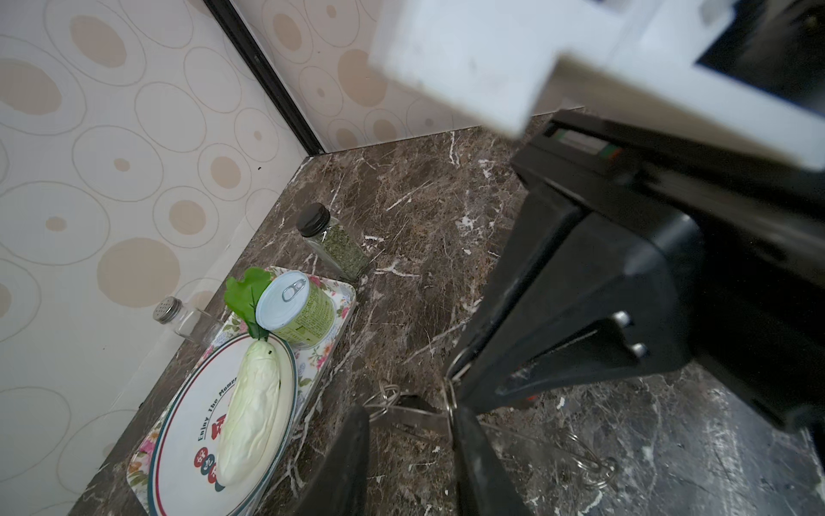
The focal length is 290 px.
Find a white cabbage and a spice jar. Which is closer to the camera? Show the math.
White cabbage: at (250, 416), depth ≈ 29.3 cm
Spice jar: at (331, 241), depth ≈ 36.1 cm
Comparison: 29.3 < 36.1
Closer to the camera: white cabbage
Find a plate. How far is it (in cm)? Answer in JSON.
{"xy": [187, 489], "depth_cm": 30.9}
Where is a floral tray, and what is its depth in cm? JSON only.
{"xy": [310, 359], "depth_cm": 36.1}
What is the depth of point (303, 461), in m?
0.296
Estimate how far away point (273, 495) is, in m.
0.288
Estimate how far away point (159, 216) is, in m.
0.484
